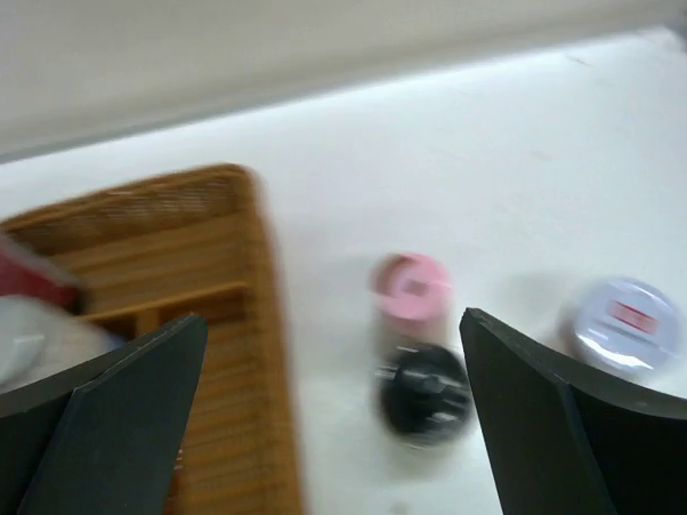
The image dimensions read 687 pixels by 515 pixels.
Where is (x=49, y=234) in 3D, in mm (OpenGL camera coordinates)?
(-290, 23, -441)

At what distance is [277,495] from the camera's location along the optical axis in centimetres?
28.0

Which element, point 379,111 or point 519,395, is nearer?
point 519,395

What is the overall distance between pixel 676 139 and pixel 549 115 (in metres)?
0.12

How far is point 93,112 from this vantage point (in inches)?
22.09

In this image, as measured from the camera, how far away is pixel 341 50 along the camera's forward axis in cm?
51.9

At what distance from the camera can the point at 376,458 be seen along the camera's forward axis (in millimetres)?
339

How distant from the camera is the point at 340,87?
53.4cm

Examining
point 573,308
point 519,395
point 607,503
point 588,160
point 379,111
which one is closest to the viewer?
point 607,503

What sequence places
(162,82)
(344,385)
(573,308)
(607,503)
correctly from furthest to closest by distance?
(162,82), (344,385), (573,308), (607,503)

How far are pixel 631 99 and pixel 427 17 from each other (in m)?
0.23

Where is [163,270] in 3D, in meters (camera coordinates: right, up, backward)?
(-0.174, -0.012, -0.435)

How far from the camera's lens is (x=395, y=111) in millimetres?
494

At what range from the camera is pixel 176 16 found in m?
0.46

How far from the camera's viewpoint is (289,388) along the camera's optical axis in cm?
34.0

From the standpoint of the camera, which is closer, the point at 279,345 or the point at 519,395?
the point at 519,395

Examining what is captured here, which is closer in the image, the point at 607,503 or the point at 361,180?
the point at 607,503

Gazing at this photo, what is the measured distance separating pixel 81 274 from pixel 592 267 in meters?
0.48

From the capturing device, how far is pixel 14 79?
1.662 ft

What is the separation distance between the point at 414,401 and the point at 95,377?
18.4cm

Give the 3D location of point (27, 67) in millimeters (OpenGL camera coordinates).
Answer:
(-350, 210, -497)

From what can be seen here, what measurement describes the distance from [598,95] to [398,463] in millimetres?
416

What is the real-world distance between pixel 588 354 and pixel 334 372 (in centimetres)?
19.2
